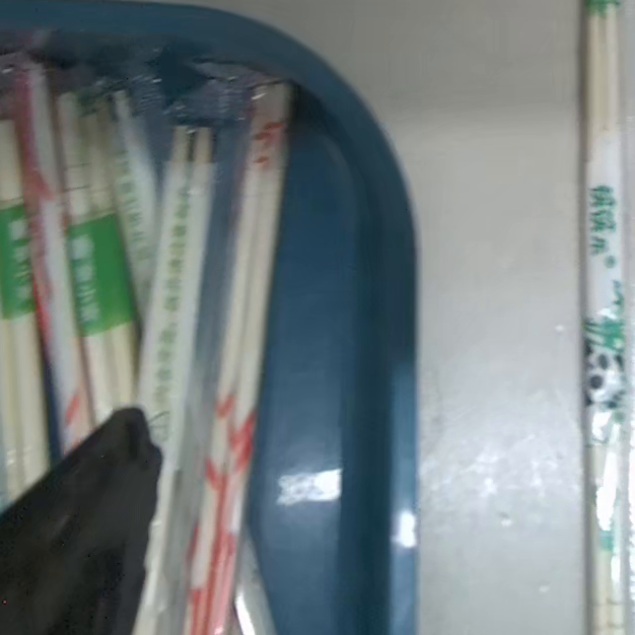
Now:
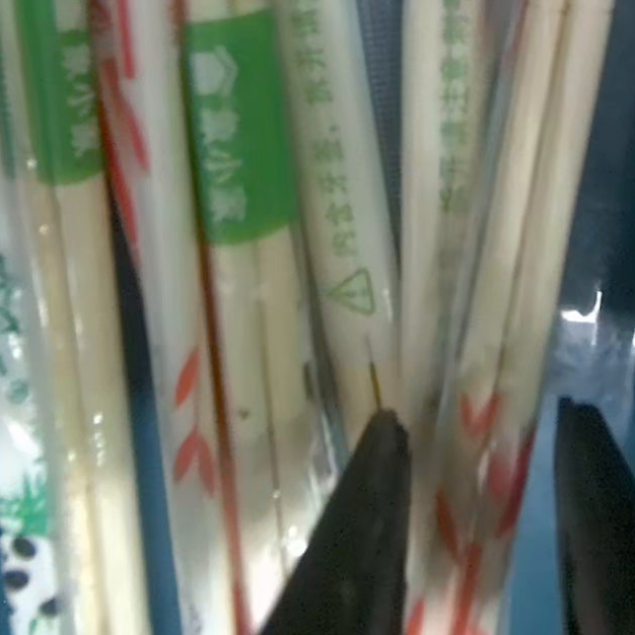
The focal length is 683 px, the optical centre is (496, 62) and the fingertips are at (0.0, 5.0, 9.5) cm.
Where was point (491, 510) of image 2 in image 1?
[232, 456]
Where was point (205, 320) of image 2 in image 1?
[83, 374]
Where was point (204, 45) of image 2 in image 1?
[77, 235]
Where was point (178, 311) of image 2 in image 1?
[68, 371]
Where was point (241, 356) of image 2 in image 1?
[103, 395]
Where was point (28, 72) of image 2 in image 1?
out of view
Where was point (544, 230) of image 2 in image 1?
[253, 308]
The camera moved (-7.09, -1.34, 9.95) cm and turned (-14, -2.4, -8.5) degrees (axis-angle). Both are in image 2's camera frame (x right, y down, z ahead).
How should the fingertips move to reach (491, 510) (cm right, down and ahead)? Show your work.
In image 1: (232, 456)
Lens distortion: small
With the camera's turn undone = (232, 456) rotated by (14, 2.4, 8.5) degrees = (249, 219)
Parallax in y = 219 - 510 = -291 px
Pixels from centre = 219 - 62 = 157 px
Depth = (focal length * move down - pixels from centre * move ahead) / parallax = (683 * (-1.34) - 157 * 9.95) / (-291) = (-915.22 - 1562.15) / (-291) = -2477.37 / (-291) = 8.5 cm
Right of the camera ~ -0.1 cm
Down from the camera ~ 5.3 cm
Offset = (right, down, depth) - fingertips = (-0.1, 5.3, 8.5) - (0.0, 5.0, 9.5) = (-0.1, 0.3, -1.0) cm
Is that point where the fingertips would close? yes
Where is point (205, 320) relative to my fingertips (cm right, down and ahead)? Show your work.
In image 1: (83, 374)
Lens distortion: small, but non-square pixels can throw off triangulation
Estimated depth ~ 9.0 cm
Right of the camera ~ -3.8 cm
Down from the camera ~ 3.2 cm
Offset = (right, down, depth) - fingertips = (-3.8, 3.2, 9.0) - (0.0, 5.0, 9.5) = (-3.8, -1.8, -0.5) cm
Is that point where the fingertips would close? no
